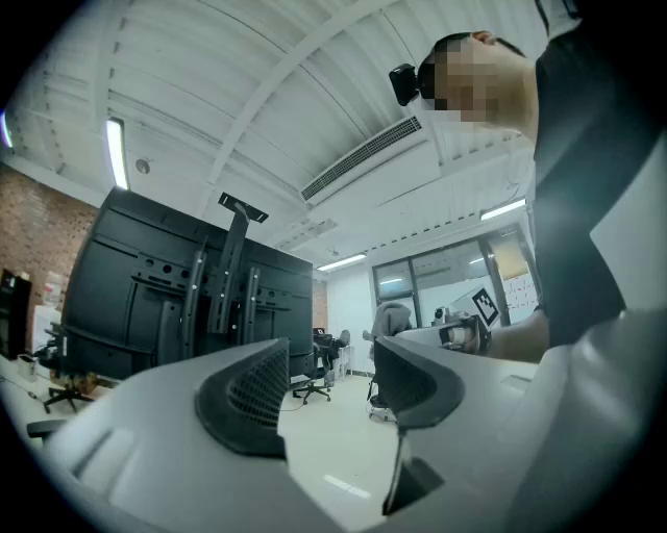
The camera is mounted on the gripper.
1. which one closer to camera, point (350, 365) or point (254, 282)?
point (254, 282)
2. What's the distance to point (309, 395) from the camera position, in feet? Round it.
7 feet
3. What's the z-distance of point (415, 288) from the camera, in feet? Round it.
11 feet
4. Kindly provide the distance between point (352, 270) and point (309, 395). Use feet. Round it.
10 feet
